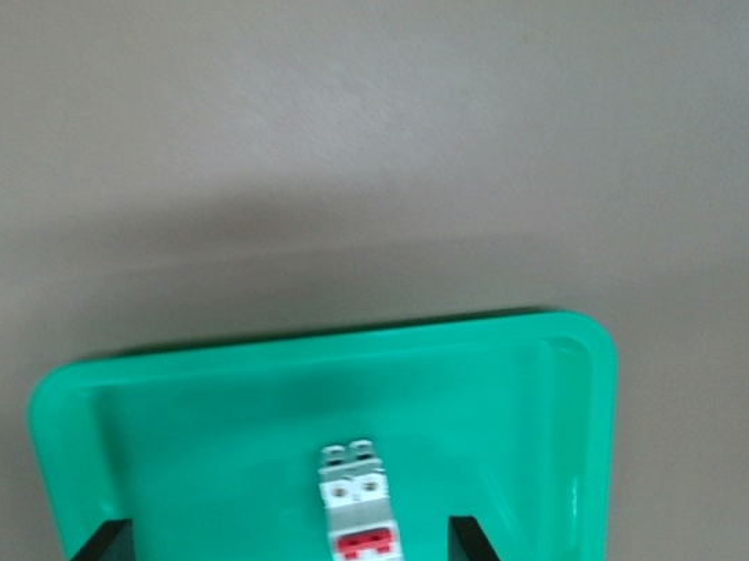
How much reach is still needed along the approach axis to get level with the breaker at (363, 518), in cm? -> 11.9
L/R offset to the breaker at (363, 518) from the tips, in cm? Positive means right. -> +3.2
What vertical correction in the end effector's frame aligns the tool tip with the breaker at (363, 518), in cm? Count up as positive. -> -5.5
